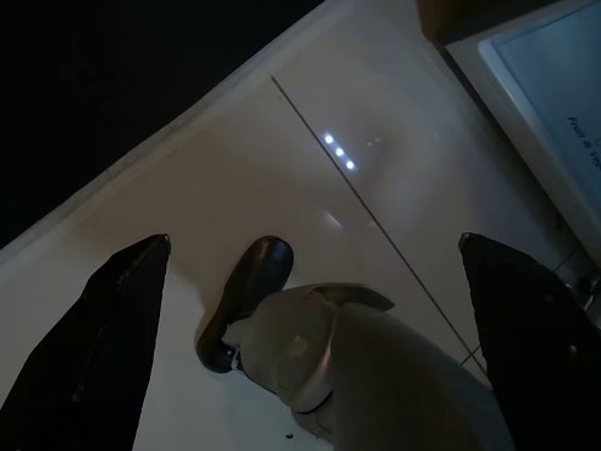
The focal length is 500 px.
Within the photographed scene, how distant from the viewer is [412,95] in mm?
703

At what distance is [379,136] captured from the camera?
2.281ft

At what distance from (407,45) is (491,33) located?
125mm

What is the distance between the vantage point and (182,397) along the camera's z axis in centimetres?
64.5

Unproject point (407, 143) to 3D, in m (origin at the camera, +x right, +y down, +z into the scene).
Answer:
(0.152, -0.117, 0.708)

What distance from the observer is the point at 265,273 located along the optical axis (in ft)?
2.125

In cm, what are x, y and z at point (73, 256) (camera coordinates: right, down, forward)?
(-27.6, 3.7, 59.9)

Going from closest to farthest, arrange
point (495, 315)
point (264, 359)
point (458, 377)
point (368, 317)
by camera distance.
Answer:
point (495, 315), point (458, 377), point (368, 317), point (264, 359)

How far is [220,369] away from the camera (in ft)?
2.097

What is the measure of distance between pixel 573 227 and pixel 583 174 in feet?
0.349

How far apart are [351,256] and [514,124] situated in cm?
29.0

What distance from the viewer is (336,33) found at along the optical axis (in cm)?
66.1

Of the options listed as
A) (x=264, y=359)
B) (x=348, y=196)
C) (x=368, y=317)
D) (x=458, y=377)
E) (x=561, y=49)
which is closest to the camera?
(x=458, y=377)

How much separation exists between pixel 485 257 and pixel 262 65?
0.583 meters

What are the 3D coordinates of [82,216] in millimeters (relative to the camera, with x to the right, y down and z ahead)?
(-265, -10, 597)

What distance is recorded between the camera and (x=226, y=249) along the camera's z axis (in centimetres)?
65.0

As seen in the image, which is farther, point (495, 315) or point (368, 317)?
point (368, 317)

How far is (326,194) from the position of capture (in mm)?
685

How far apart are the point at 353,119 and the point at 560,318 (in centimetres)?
62.1

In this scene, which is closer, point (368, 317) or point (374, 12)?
point (368, 317)

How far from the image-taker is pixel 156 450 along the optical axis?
640 millimetres

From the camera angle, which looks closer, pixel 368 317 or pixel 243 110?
pixel 368 317

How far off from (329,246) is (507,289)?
59.6 centimetres
